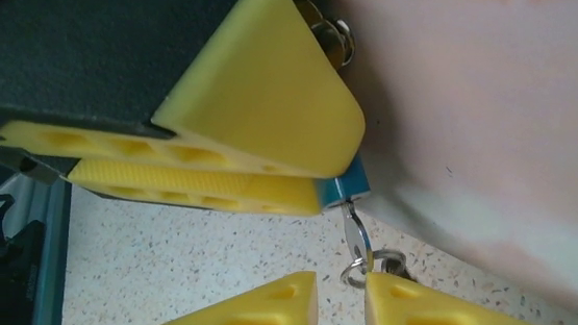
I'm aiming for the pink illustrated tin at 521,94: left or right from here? right
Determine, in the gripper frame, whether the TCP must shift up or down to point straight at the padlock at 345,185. up
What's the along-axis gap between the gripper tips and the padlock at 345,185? 8mm
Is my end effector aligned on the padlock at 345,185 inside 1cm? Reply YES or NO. NO
